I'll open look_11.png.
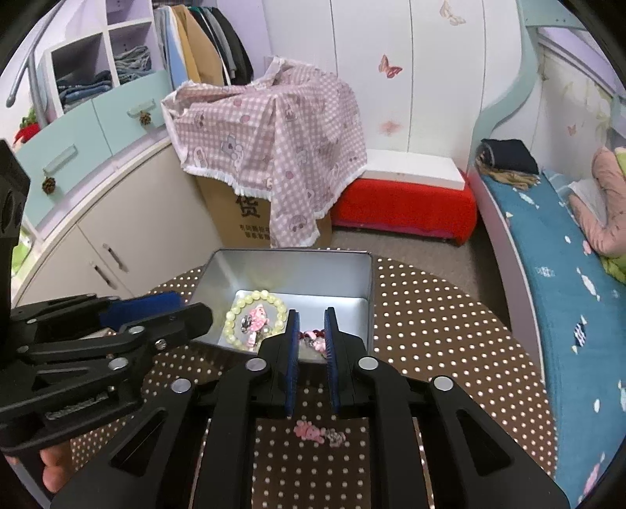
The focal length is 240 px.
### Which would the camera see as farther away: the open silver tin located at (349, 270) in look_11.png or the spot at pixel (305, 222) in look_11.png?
The spot at pixel (305, 222) in look_11.png.

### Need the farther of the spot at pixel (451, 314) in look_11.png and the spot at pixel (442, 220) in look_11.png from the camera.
The spot at pixel (442, 220) in look_11.png.

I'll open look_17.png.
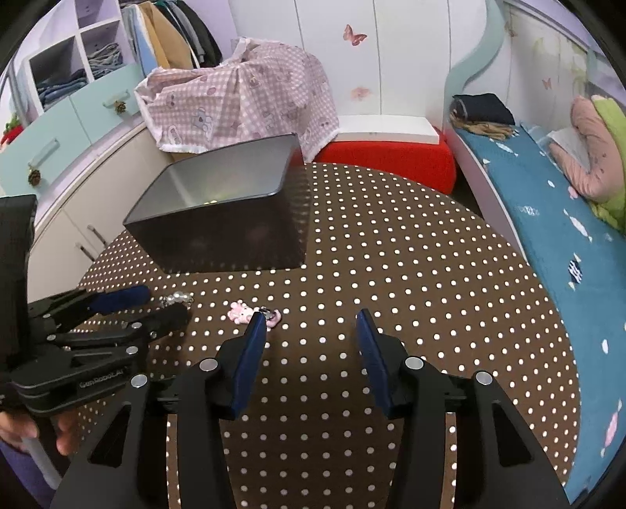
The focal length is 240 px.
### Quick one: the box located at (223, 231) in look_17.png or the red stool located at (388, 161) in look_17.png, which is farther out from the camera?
The red stool.

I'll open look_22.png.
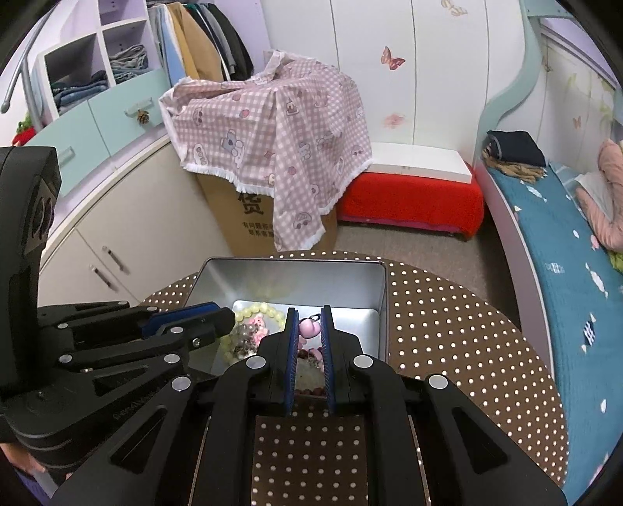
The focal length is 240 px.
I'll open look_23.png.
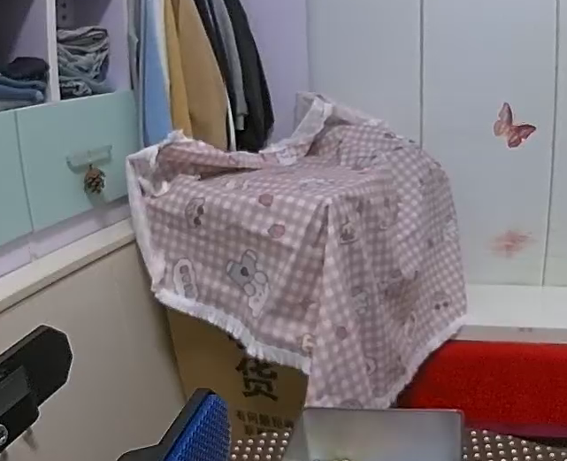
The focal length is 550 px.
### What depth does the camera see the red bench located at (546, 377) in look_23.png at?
50.2 inches.

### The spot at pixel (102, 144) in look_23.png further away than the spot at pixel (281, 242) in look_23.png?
Yes.

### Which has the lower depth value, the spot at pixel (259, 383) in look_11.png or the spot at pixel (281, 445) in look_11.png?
The spot at pixel (259, 383) in look_11.png.

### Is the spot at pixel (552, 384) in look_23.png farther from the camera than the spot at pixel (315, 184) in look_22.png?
Yes.

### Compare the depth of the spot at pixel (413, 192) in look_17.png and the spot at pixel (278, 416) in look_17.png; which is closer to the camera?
The spot at pixel (278, 416) in look_17.png.

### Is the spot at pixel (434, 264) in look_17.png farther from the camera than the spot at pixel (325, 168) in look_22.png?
No.

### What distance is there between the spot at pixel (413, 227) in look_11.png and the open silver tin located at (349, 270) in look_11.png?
43.6 inches.

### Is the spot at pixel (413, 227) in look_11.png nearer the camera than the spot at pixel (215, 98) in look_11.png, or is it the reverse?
The spot at pixel (215, 98) in look_11.png.

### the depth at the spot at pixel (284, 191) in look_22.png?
24.8 inches.

